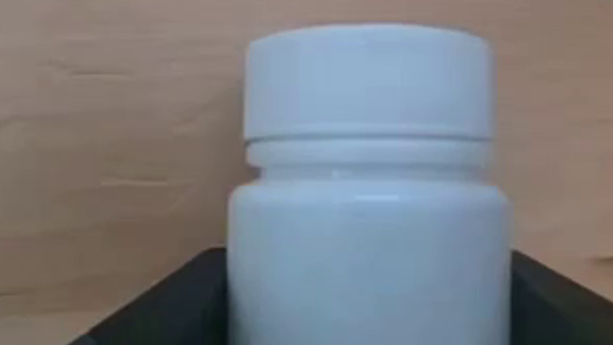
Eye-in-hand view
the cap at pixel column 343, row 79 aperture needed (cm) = 1.3
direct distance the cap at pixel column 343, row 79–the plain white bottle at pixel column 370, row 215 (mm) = 17
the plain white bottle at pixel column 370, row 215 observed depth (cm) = 7.8
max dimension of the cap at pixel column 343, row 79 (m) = 0.032
